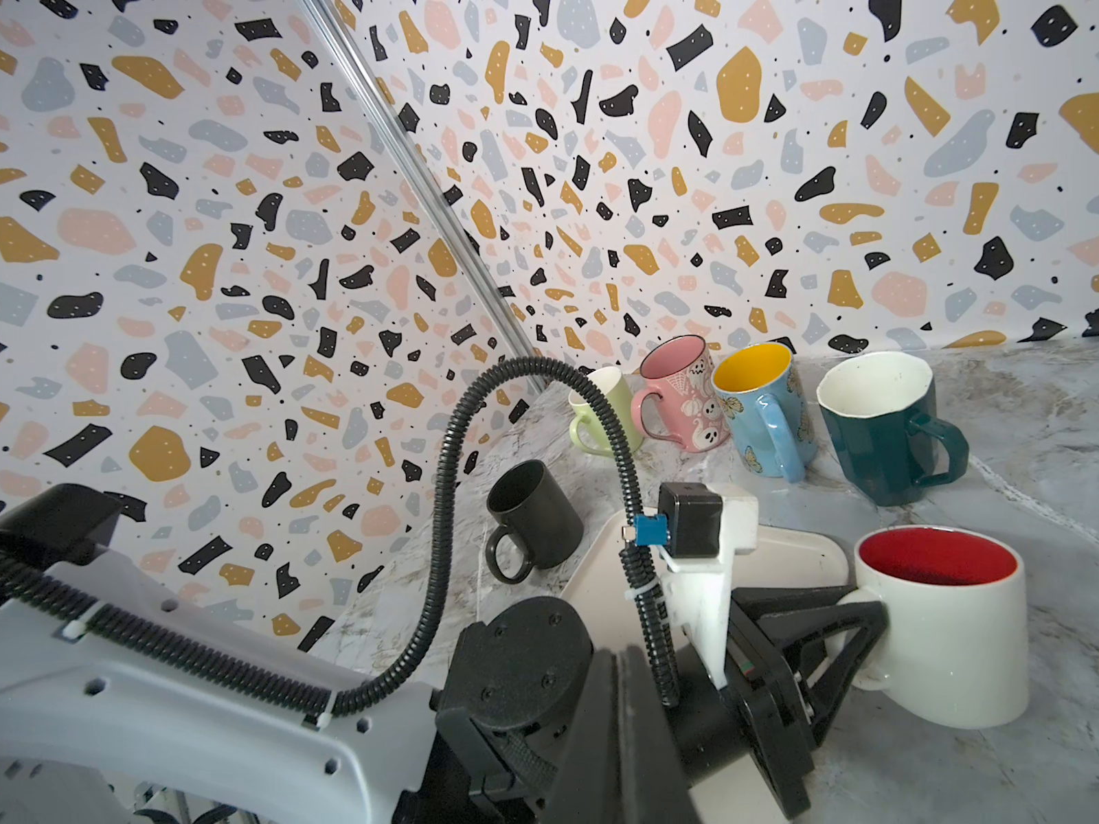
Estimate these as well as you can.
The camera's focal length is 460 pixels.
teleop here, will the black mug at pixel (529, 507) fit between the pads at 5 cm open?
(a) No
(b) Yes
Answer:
(a)
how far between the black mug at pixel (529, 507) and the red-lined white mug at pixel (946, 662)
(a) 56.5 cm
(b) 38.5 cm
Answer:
(b)
